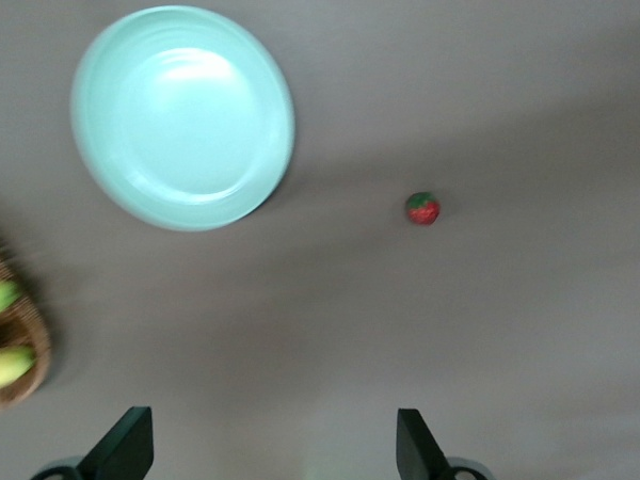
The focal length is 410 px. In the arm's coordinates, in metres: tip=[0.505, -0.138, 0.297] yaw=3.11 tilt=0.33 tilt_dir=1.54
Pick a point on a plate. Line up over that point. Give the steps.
Plate: at (184, 112)
Where the gripper would land: (291, 206)
Offset right in the picture ≈ -0.101 m
Offset up in the picture ≈ 0.097 m
Picture right, in the arm's axes = (cos(yaw), sin(yaw)) = (cos(3.11), sin(3.11)) = (-1.000, 0.032)
Picture up, in the arm's axes = (-sin(yaw), cos(yaw)) = (-0.032, -1.000)
Move = offset right × picture right + offset up × picture up = -0.101 × (-1.000, 0.032) + 0.097 × (-0.032, -1.000) = (0.098, -0.100) m
Target = tip + move = (0.505, -0.138) + (0.098, -0.100) = (0.603, -0.238) m
Length of the move = √(0.098² + (-0.100)²) = 0.140 m
Lined up already (within 0.02 m)? 0.140 ≥ 0.02, so no
